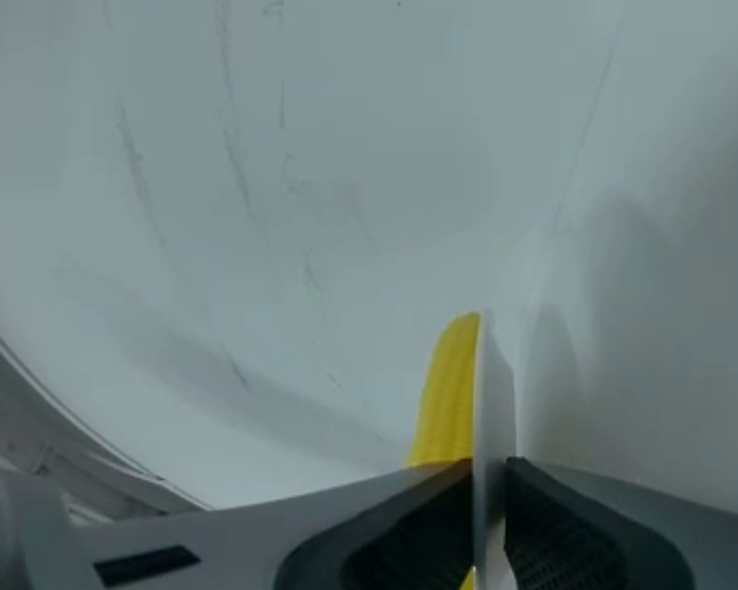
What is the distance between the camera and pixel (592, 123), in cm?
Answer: Around 12.9 centimeters
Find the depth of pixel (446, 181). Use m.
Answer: Around 0.182 meters
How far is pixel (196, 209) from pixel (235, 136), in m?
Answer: Around 0.078 meters
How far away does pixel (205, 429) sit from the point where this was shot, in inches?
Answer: Around 25.9 inches
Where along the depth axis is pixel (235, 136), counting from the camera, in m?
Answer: Around 0.204 meters
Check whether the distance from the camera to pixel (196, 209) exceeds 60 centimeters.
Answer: No
